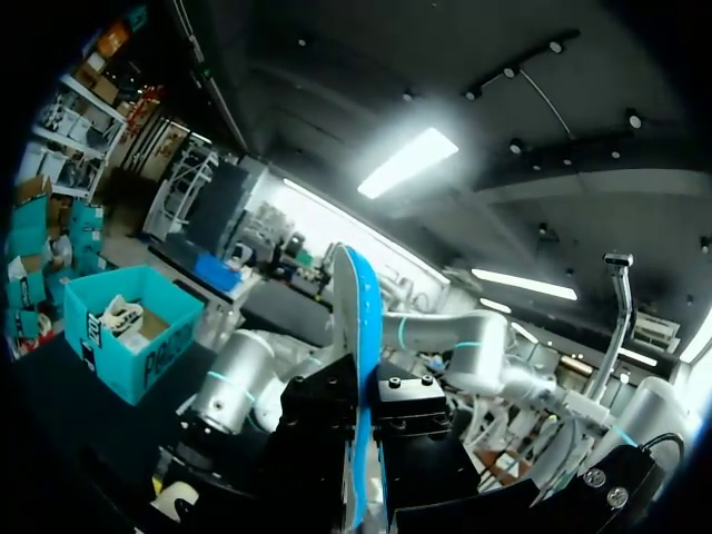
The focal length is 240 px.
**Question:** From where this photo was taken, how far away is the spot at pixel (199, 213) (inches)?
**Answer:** The distance from the camera to the spot at pixel (199, 213) is 59.6 in.

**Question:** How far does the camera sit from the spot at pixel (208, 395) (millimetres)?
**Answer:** The estimated depth of the spot at pixel (208, 395) from the camera is 282 mm.

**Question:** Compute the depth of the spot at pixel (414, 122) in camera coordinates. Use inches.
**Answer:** The distance between the lens and the spot at pixel (414, 122) is 90.5 in.

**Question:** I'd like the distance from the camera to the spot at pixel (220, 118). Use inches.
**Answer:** The spot at pixel (220, 118) has a depth from the camera of 135.7 in.

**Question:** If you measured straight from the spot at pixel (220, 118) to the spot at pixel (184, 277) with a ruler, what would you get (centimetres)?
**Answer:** From the spot at pixel (220, 118) to the spot at pixel (184, 277) it is 429.9 cm.

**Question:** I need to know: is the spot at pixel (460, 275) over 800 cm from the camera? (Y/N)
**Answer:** N.

